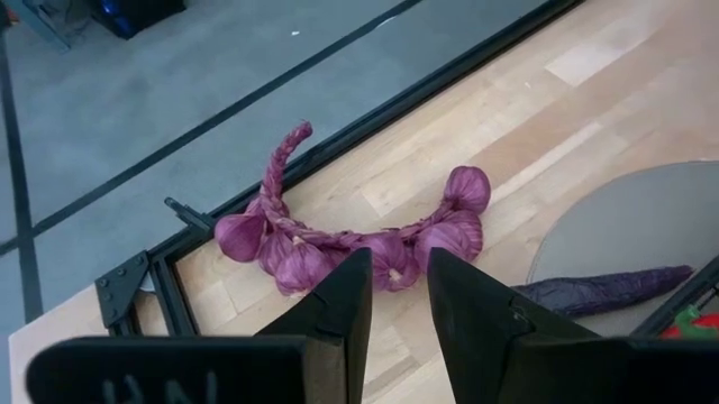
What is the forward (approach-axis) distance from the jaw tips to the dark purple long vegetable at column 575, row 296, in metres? 0.159 metres along the approach axis.
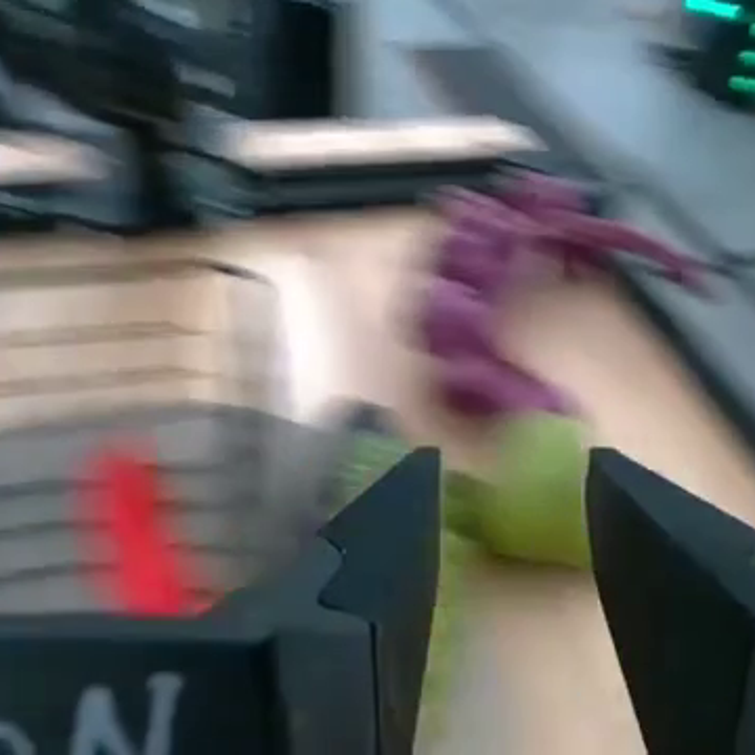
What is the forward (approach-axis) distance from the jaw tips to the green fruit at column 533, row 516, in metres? 0.195 metres along the approach axis.
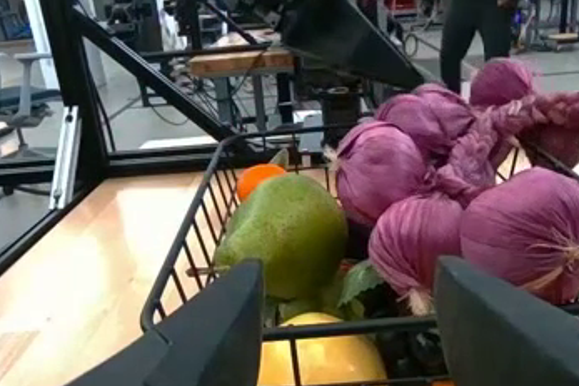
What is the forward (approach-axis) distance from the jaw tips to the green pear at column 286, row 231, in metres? 0.183 metres along the approach axis.
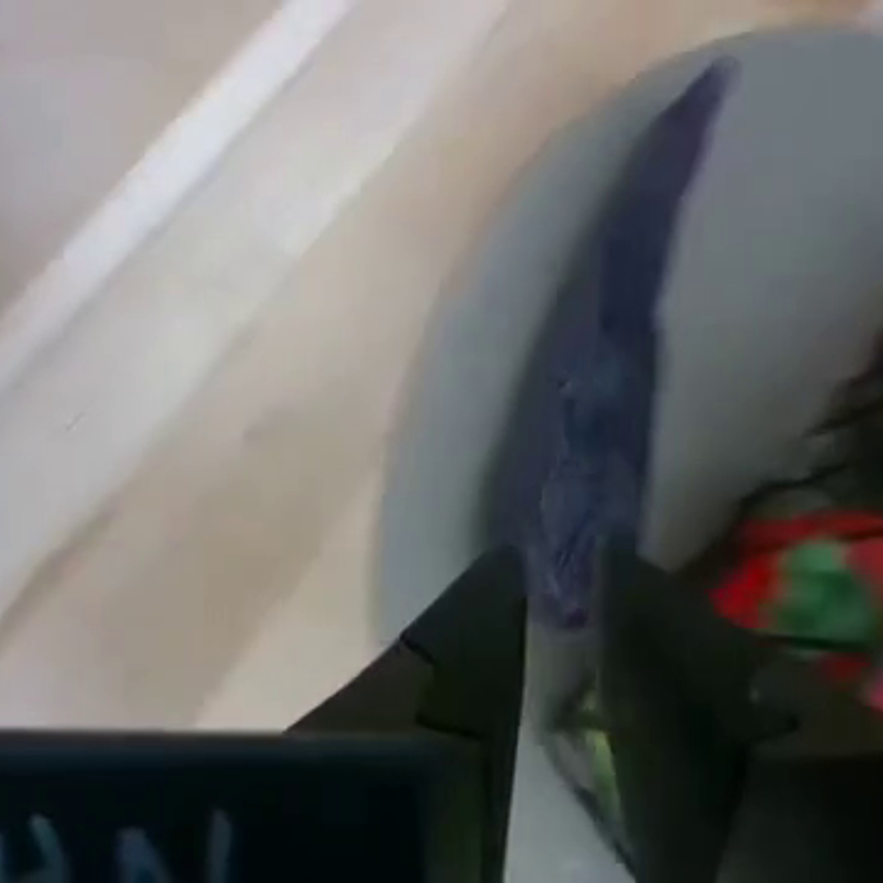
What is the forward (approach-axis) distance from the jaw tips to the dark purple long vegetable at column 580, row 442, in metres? 0.113 metres along the approach axis.
